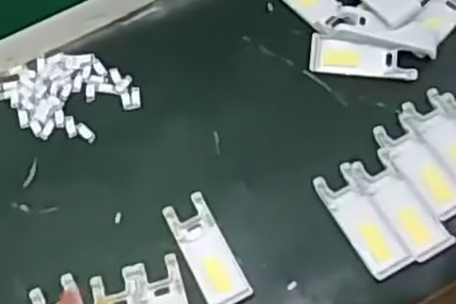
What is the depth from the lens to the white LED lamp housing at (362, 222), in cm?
63.8
